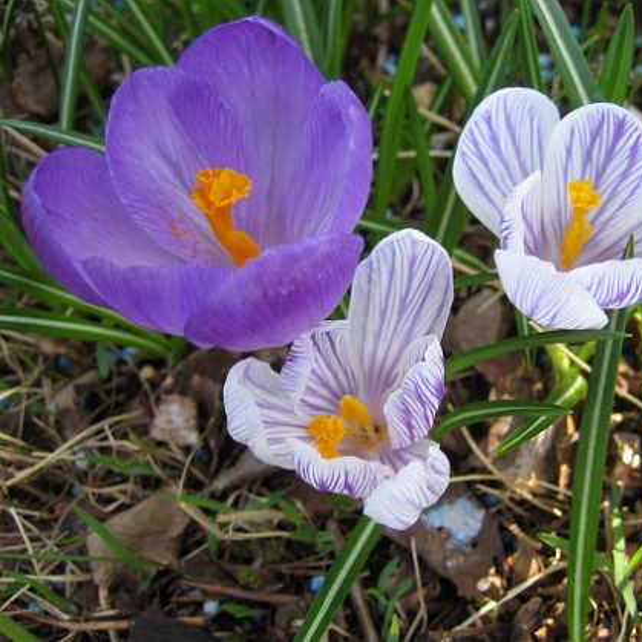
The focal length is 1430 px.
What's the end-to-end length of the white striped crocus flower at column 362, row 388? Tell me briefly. Around 2.0 inches long.
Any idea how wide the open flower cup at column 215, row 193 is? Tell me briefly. Approximately 2.6 inches.
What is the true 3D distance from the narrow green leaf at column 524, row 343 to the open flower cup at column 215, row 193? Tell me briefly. Best guess: 2.6 inches.
